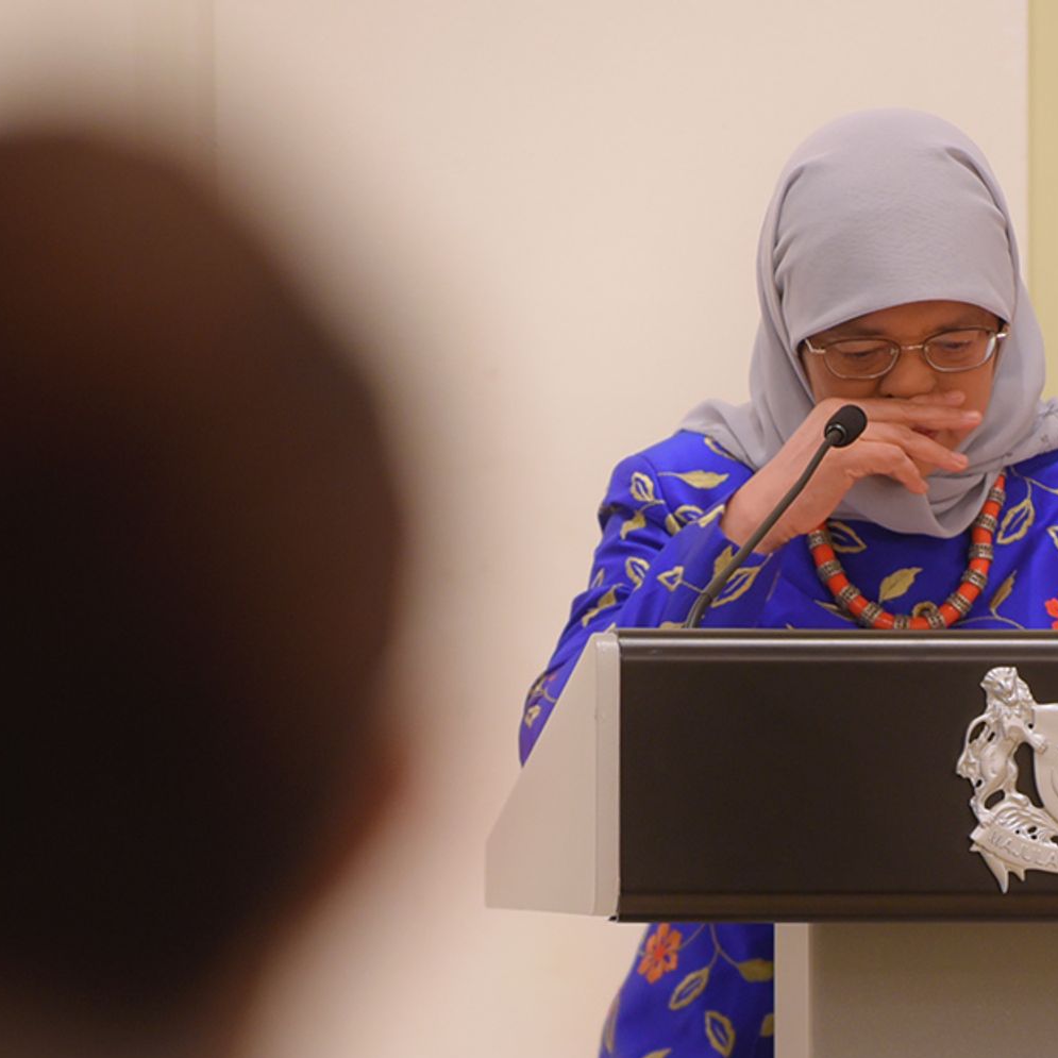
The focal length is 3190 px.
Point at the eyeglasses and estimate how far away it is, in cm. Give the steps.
Position in the image: (889, 353)
Edge pixels: (809, 352), (1003, 337)
Size in the image = √((1003 - 809)² + (352 - 337)²) = 195 px
Physical size ≈ 14.9 cm
Depth = focal length × physical size / size in the image = 3190 × 14.9 / 195 = 243.7 cm
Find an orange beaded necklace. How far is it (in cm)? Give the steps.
Position in the image: (925, 613)
Edge pixels: (834, 597), (994, 554)
Size in the image = √((994 - 834)² + (597 - 554)²) = 166 px
Physical size ≈ 12.7 cm
Depth = focal length × physical size / size in the image = 3190 × 12.7 / 166 = 244.1 cm
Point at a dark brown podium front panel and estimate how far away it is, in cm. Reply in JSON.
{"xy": [894, 796], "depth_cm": 183.0}
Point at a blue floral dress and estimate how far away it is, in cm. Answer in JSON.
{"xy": [707, 970], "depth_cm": 230.7}
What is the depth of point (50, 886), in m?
1.20
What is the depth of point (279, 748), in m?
1.21
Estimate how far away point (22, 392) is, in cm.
117.3
